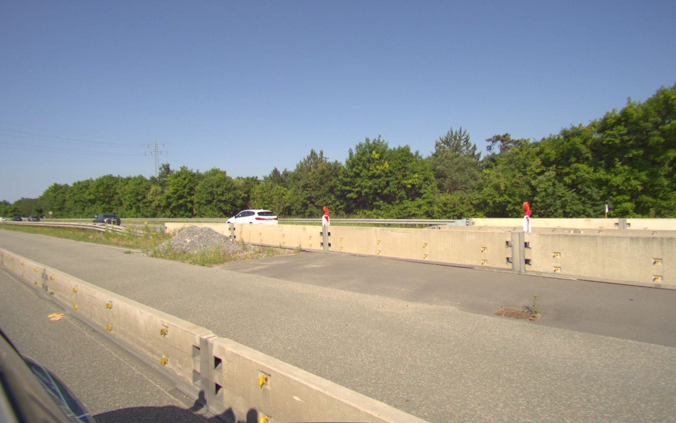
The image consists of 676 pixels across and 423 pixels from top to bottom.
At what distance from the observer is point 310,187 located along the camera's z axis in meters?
38.4

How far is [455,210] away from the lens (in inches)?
1127

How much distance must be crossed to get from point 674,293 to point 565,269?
1.56 meters

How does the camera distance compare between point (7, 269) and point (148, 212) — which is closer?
point (7, 269)

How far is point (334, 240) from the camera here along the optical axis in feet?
37.1

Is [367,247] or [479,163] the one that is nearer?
[367,247]

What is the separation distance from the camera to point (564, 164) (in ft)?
92.9

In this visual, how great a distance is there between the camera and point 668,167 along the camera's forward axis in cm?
2177

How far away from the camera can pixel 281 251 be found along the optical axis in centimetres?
1226

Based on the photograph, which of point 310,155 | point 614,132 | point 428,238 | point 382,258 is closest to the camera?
point 428,238

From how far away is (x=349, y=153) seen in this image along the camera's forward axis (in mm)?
34192

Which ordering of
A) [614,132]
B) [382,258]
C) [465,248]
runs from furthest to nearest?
[614,132], [382,258], [465,248]

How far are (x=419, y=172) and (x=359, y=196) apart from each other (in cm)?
756

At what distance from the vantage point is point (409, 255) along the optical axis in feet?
30.7

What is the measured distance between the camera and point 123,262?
11207 mm

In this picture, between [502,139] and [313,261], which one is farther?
[502,139]

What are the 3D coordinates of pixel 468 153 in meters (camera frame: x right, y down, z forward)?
(17.43, -7.14, 45.11)

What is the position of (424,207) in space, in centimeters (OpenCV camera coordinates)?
(804, -28, 3088)

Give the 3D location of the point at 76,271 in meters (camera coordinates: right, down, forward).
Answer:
(-6.92, 1.61, 9.48)

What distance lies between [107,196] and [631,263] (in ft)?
291

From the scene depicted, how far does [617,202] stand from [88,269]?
29130 mm

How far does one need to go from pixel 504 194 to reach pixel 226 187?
35.4 meters

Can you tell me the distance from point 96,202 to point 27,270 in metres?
83.4
